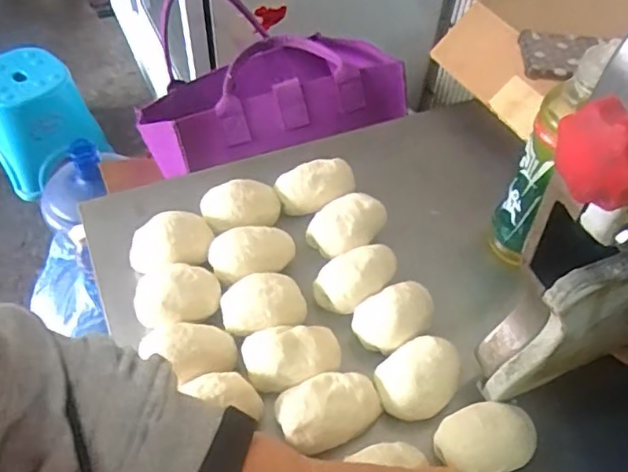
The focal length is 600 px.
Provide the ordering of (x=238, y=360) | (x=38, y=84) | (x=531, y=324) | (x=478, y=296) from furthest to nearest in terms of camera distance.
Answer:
(x=38, y=84) > (x=478, y=296) > (x=238, y=360) > (x=531, y=324)

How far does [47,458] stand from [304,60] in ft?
2.12

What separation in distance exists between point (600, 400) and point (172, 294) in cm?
37.9

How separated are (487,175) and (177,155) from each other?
15.37 inches

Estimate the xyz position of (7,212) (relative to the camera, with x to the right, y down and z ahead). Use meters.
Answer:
(-0.867, -0.068, 1.696)

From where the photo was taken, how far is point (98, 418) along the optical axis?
0.32 meters

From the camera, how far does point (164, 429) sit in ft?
1.06

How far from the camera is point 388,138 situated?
27.93 inches

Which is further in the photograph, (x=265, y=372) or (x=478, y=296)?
(x=478, y=296)

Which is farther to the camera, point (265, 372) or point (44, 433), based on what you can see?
point (265, 372)

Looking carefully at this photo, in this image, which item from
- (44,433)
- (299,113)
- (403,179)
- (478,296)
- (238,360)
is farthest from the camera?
(299,113)

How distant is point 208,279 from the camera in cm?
53.8

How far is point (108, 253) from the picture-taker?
636 mm

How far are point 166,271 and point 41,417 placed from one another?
238 mm

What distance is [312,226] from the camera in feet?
1.96

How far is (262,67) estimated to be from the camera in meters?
0.84

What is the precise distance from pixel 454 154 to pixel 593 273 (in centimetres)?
35.4

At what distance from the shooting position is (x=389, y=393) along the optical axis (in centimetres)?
48.3

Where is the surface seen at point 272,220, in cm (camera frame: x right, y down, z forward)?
(-4.3, -1.6, 61.5)

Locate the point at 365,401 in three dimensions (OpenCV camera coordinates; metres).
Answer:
(0.040, 0.130, 0.470)

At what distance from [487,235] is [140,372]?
41.3 cm

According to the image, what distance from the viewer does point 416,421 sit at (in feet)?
1.59

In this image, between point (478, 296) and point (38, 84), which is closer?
point (478, 296)
